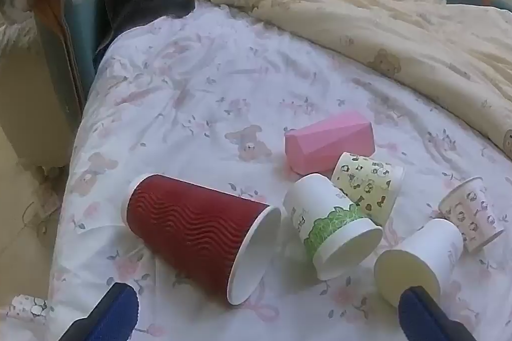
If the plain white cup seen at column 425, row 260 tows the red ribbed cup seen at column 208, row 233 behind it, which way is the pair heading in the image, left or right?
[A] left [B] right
[B] right
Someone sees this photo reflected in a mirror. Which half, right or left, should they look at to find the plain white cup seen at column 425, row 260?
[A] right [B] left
[B] left
